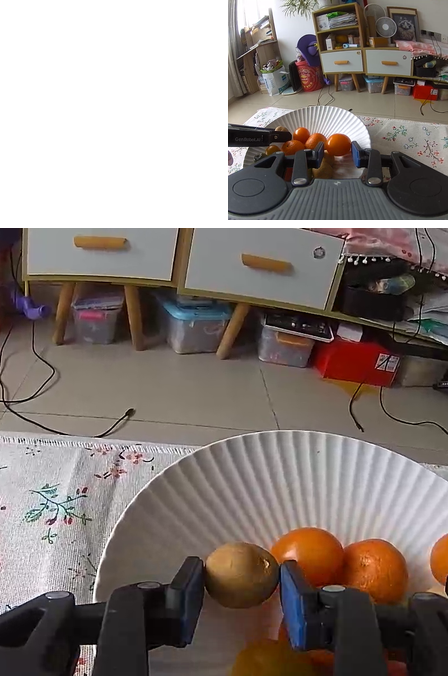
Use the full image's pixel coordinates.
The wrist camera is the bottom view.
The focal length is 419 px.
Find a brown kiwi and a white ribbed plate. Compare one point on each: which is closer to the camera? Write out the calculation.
Brown kiwi: at (241, 574), depth: about 14.2 cm
White ribbed plate: at (309, 475), depth: about 22.1 cm
Compare the depths: 14.2 < 22.1
Answer: brown kiwi
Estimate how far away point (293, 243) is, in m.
0.870
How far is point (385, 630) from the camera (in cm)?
9.3
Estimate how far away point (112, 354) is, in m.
1.016
